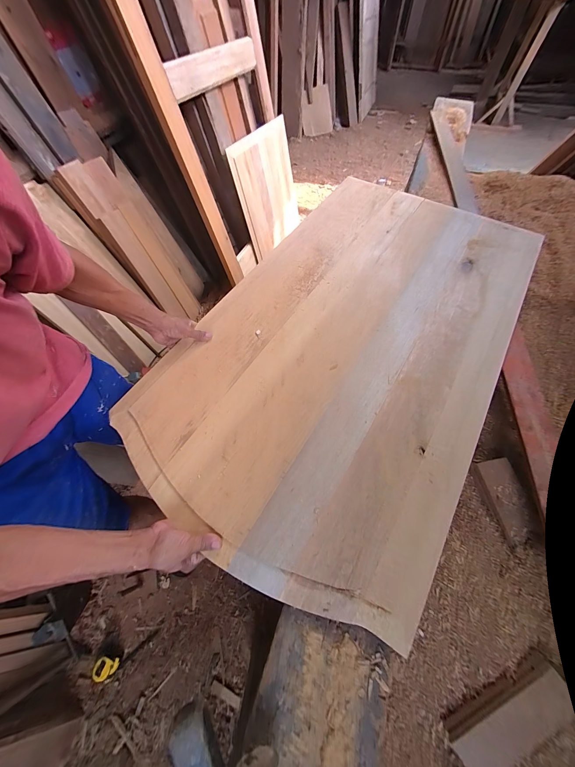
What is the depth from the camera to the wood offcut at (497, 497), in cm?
58.9
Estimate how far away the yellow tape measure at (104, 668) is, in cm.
76.5
